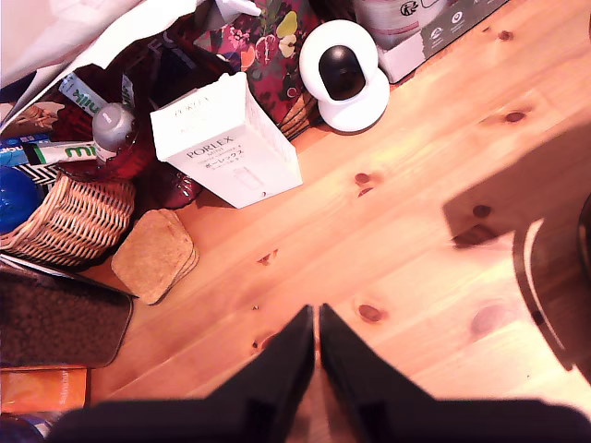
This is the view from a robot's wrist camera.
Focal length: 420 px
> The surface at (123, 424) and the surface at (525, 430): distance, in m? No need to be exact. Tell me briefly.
From the surface at (123, 424) to the surface at (525, 430) it is 0.05 meters.
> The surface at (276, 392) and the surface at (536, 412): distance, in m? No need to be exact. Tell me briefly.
From the surface at (276, 392) to the surface at (536, 412) it is 0.05 meters.
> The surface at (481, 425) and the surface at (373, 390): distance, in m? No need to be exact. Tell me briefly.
From the surface at (481, 425) to the surface at (373, 390) it is 0.03 meters.
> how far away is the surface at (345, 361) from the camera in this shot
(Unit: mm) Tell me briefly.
The camera is separated from the surface at (345, 361) by 94 millimeters.
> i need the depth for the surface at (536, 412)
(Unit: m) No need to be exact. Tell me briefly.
The surface at (536, 412) lies at roughly 0.05 meters from the camera.
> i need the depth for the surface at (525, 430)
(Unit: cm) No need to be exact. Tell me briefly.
From the viewpoint of this photo, the surface at (525, 430) is 5 centimeters away.
